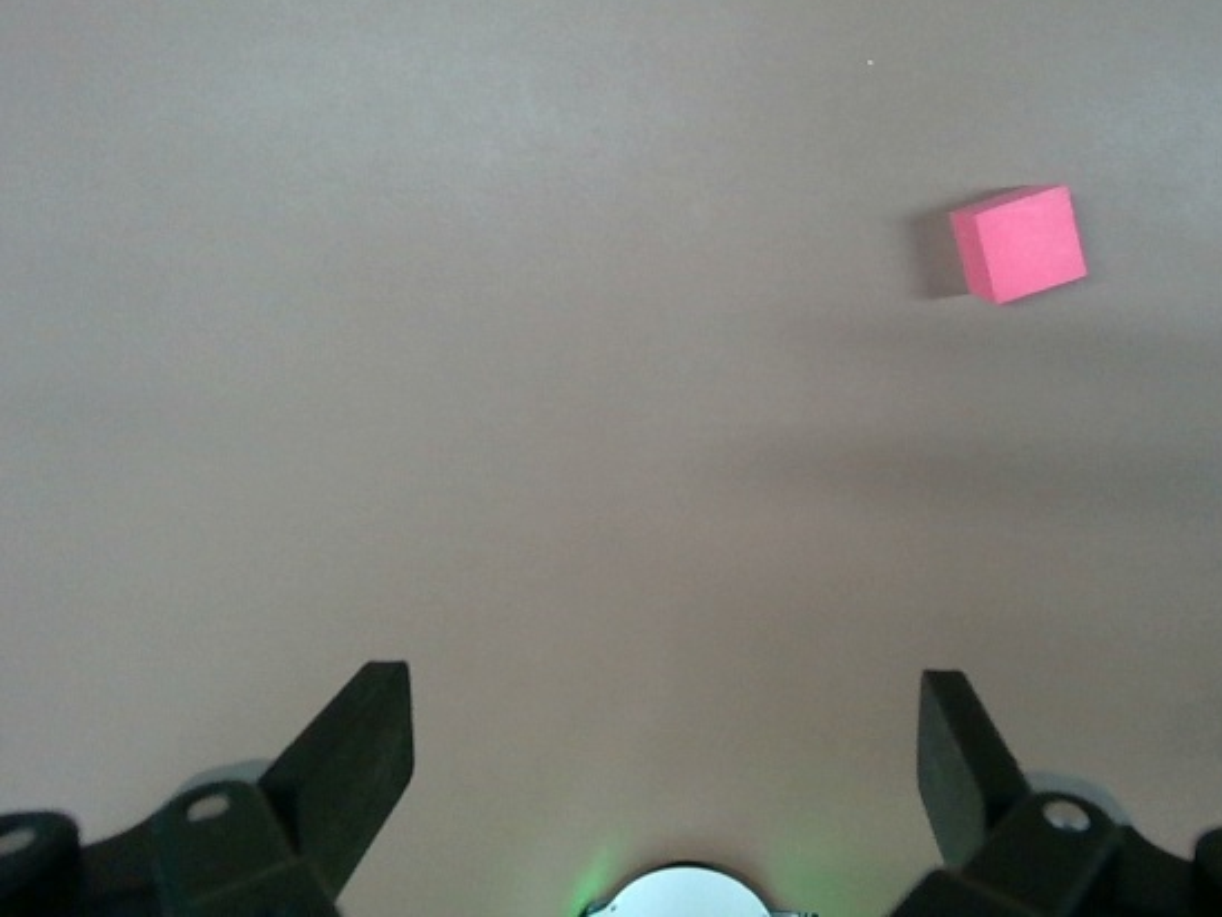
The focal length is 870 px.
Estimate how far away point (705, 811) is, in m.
0.696
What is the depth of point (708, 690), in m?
0.672
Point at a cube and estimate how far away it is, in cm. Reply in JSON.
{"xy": [1017, 237], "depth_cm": 53.8}
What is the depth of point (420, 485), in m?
0.635
